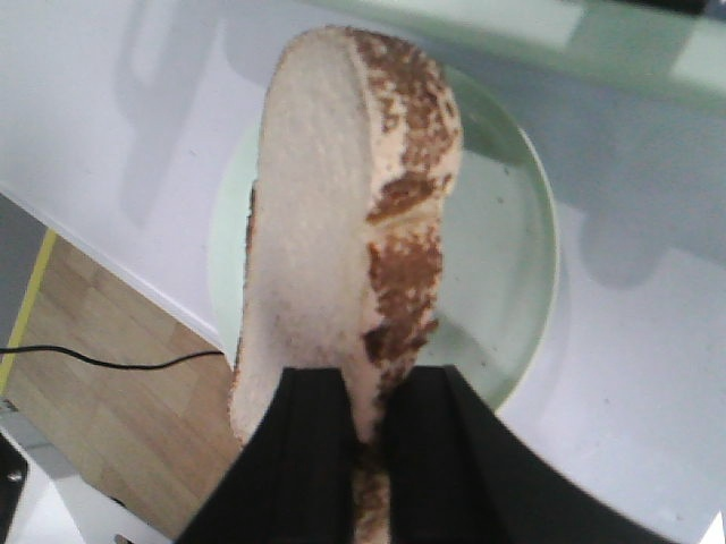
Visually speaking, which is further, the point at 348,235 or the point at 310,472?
the point at 348,235

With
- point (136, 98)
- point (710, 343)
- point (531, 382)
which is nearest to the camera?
point (710, 343)

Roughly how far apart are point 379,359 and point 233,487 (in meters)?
0.033

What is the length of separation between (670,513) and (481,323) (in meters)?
0.100

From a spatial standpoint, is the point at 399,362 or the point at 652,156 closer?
the point at 399,362

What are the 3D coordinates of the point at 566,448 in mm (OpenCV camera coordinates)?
(85, 78, 232)

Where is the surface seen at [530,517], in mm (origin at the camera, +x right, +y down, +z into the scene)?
(21, 32, 69)

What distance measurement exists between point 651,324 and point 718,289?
0.026m

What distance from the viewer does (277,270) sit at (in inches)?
5.51

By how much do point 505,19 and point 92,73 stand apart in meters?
0.328

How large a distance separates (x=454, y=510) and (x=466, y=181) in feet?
0.643

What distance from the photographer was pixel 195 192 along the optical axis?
35.1 centimetres

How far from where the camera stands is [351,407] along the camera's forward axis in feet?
0.336

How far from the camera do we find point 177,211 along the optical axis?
0.358m

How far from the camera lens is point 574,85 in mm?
239

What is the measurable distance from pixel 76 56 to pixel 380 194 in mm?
413

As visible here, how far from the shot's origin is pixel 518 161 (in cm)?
23.7

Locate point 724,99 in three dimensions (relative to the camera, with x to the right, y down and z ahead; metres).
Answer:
(0.107, -0.047, 0.166)

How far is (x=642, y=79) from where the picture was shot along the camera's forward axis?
0.177 m

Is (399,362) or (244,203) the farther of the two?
(244,203)

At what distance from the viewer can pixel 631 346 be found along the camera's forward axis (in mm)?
223

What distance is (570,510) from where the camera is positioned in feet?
0.236

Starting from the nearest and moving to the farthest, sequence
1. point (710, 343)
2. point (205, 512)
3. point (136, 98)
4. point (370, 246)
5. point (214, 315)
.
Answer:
1. point (205, 512)
2. point (370, 246)
3. point (710, 343)
4. point (214, 315)
5. point (136, 98)
